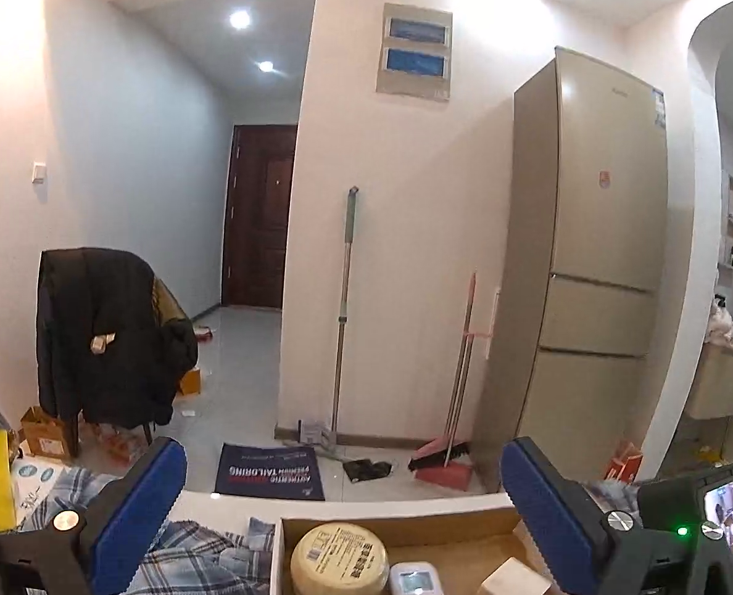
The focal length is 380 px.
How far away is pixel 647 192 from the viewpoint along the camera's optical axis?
41.64 inches

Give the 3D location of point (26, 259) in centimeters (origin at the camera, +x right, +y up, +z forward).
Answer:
(-158.3, 22.3, 123.9)

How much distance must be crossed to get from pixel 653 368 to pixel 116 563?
188.9 centimetres

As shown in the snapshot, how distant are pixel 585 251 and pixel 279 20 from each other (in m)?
2.340

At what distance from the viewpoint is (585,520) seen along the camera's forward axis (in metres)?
0.063

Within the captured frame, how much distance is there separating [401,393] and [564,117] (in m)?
1.318

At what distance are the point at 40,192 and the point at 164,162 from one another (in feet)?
4.494

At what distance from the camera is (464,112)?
1.491 meters

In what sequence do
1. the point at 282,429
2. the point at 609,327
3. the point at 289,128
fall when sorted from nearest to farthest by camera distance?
1. the point at 609,327
2. the point at 282,429
3. the point at 289,128

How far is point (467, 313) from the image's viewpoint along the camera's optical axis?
54.95 inches

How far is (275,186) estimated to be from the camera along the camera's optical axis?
4037 mm

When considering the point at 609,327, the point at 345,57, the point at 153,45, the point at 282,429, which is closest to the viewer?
the point at 609,327

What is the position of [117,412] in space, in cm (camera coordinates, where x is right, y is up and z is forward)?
(-89.6, -40.1, 110.6)

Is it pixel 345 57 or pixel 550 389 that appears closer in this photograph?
pixel 550 389

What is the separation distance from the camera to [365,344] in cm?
163.5

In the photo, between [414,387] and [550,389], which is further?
[414,387]

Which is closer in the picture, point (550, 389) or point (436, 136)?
point (550, 389)

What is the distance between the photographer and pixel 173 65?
2.304 meters

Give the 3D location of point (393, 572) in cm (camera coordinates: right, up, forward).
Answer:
(2.5, -21.6, 24.2)

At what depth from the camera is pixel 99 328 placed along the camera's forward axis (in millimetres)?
1081

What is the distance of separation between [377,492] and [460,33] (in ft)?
6.767

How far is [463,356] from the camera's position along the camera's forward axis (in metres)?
1.415

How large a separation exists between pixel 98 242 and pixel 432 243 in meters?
1.899
